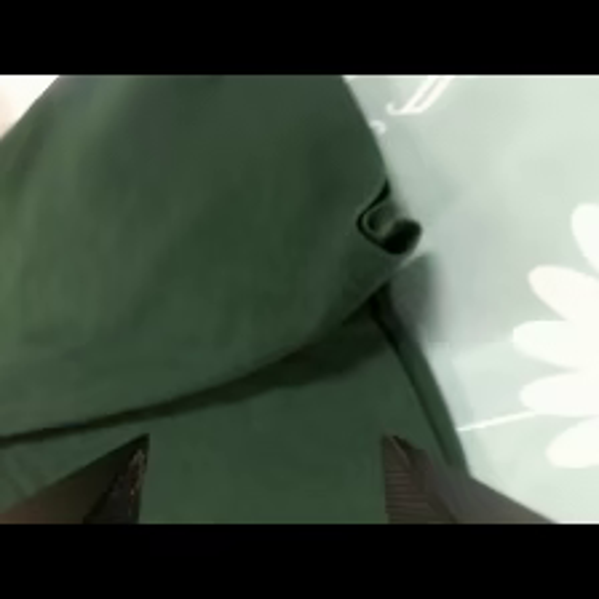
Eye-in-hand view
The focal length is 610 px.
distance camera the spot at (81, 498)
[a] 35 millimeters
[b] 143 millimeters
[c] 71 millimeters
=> b
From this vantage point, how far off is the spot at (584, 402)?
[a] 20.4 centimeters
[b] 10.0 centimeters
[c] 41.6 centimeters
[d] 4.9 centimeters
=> a
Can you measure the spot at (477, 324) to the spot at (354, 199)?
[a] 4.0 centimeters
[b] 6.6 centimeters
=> b
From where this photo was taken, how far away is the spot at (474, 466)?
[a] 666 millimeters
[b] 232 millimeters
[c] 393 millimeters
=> b
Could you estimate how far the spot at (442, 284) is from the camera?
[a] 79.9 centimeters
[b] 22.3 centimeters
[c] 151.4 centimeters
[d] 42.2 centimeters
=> b
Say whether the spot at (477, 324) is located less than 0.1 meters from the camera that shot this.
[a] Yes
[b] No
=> b
